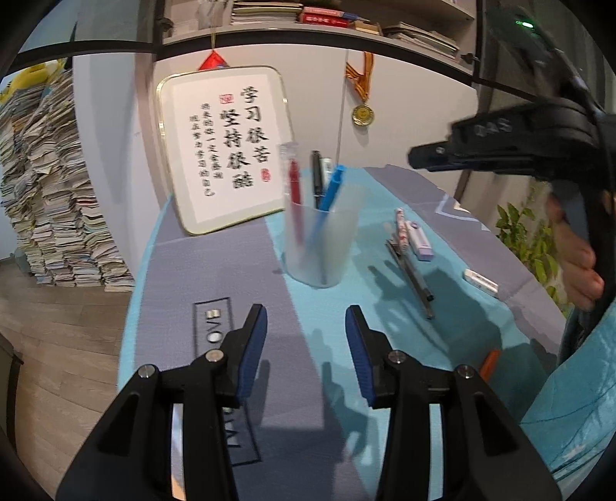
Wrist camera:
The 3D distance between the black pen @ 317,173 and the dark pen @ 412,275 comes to sixteen centimetres.
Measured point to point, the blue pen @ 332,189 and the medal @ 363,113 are fifty-five centimetres apart.
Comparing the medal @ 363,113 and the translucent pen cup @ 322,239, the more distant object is the medal.
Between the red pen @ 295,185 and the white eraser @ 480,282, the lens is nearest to the red pen.
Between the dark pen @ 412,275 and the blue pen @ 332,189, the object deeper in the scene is the dark pen.
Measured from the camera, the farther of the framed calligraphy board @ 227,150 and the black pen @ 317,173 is the framed calligraphy board.
